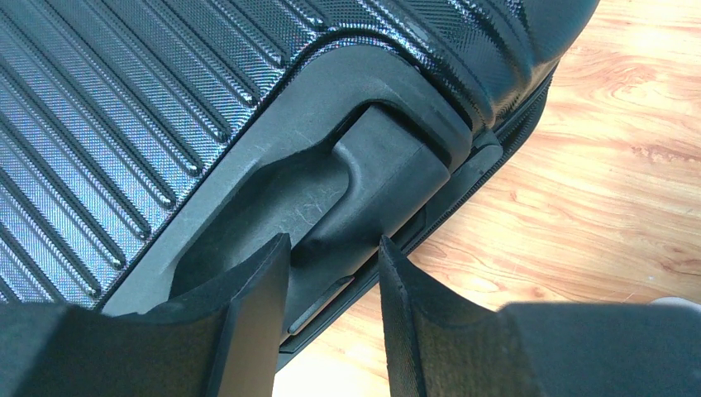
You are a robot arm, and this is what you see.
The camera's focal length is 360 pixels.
[request] How far should I advance the hand so its fingertips are level with the suitcase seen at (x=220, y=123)? Roughly is fine.
[reply] Along where the gripper points, the separation between its tips and the suitcase is 38mm.
[request] In the left-right direction, how far is the suitcase from the fingers? Roughly is fine.
[reply] The lateral shift required before the jaws line up with the suitcase is 47mm to the left.
